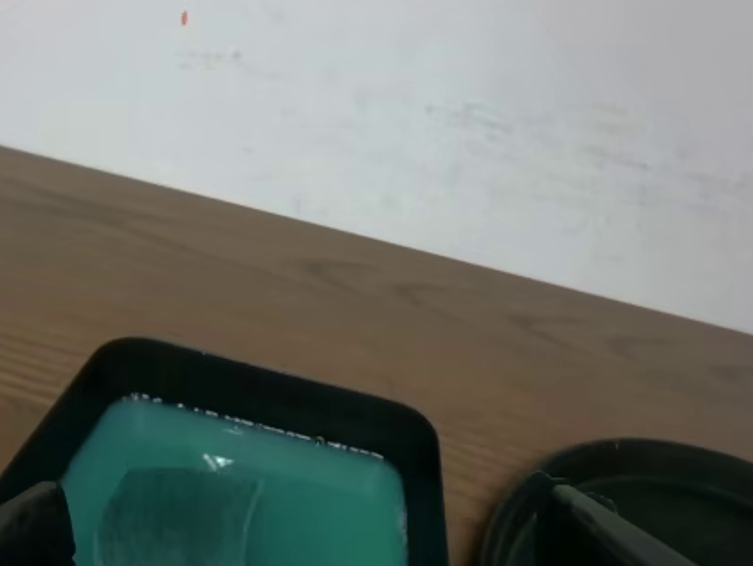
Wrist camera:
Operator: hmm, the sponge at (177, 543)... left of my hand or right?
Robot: left
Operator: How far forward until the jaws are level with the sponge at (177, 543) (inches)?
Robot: approx. 3.9 inches
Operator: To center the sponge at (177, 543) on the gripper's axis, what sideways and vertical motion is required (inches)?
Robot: 2.0 inches left; 4.6 inches down
